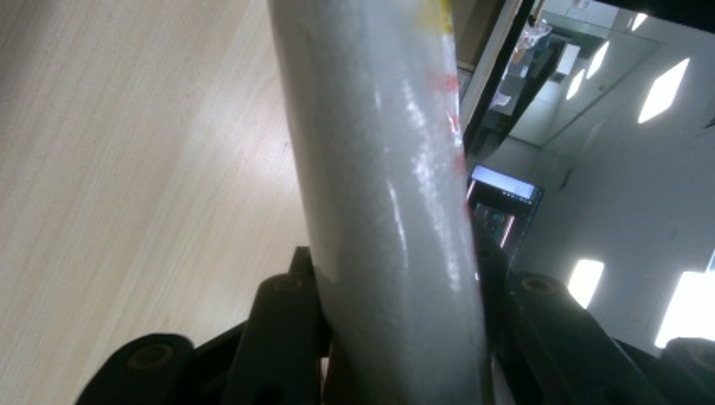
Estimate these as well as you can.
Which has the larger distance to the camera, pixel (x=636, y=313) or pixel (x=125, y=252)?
Pixel (x=636, y=313)
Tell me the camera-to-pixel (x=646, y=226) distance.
About 10.2 ft
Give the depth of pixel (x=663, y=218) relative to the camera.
About 9.9 ft
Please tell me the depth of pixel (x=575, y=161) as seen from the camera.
About 12.4 ft
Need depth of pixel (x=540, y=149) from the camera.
About 12.7 ft
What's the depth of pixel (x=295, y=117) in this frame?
About 0.2 ft
